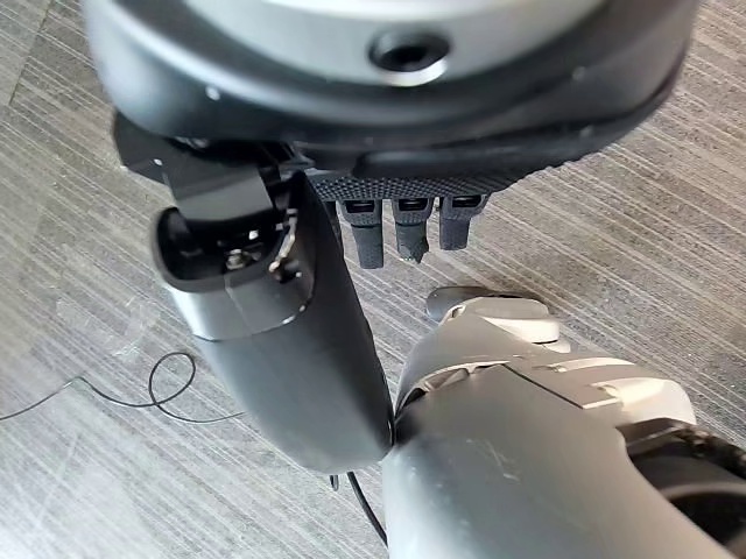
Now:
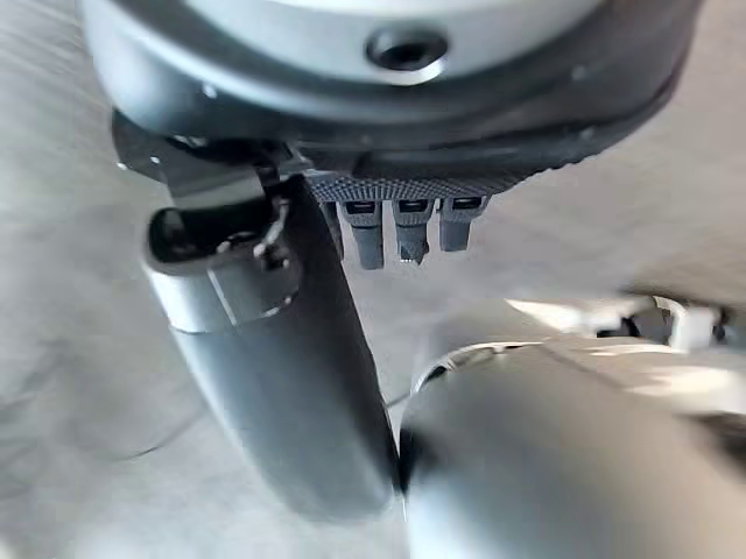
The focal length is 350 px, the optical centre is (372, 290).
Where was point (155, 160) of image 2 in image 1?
on the gripper
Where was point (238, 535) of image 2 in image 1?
[103, 489]
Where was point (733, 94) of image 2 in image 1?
hidden
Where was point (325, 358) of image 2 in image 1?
on the gripper
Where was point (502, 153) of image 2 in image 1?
on the gripper
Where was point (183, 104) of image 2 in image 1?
on the gripper
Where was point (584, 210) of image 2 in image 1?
hidden
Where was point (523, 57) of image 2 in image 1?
on the gripper
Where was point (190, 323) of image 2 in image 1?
on the gripper
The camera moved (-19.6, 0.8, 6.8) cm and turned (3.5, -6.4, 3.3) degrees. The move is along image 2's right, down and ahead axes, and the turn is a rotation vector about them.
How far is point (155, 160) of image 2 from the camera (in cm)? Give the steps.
Same point in image 1: it moves with the camera, so can't triangulate
Depth by eye: about 5.9 cm
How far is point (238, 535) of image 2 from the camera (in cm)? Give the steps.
Same point in image 1: (103, 489)
Lens distortion: small
Without the rotation = (103, 489) rotated by (-3.5, 6.4, -3.3) degrees = (164, 516)
Shift in x = 164 - 238 = -74 px
Pixels from centre = 164 - 372 = -208 px
Depth = (focal length * move right - pixels from centre * move ahead) / shift = (350 * (-19.6) - (-208) * 6.8) / (-74) = (-6860 - (-1414.4)) / (-74) = -5445.6 / (-74) = 73.6 cm
